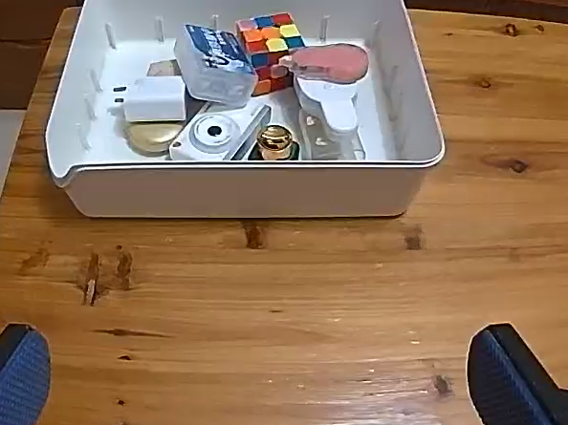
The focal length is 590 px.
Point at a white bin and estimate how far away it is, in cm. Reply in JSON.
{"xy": [132, 18], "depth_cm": 58.5}
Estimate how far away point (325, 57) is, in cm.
51.7
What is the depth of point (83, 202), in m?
0.459
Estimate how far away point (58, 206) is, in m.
0.491
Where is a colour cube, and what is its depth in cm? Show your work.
Position in the image: (270, 40)
Opposite edges: (265, 16), (284, 87)
Apparent span = sqrt((284 - 265)**2 + (87 - 16)**2) = 73 px
Actual span ~ 7.1 cm
Distance from the camera = focal length * actual span / apparent span = 590 * 7.1 / 73 = 57.4 cm
